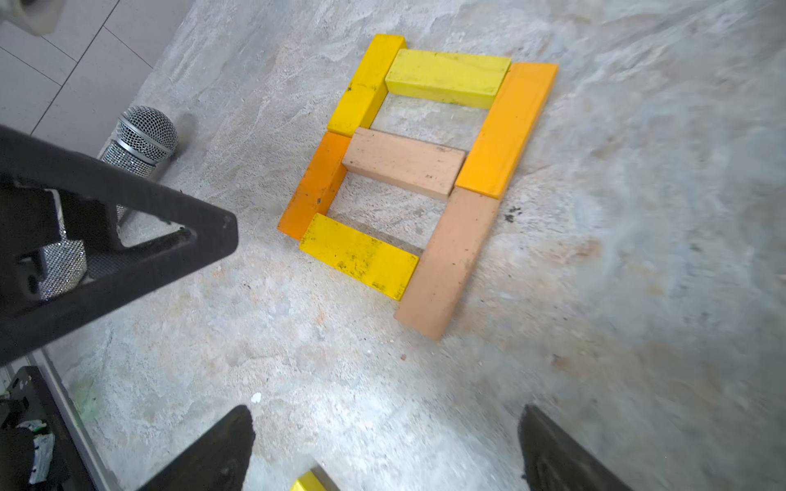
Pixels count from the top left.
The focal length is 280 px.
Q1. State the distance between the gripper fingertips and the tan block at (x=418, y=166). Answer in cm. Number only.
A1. 15.6

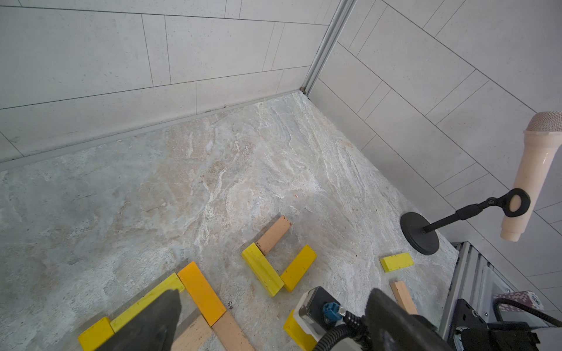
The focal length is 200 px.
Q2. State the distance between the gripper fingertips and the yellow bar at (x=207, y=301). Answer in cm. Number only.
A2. 25.1

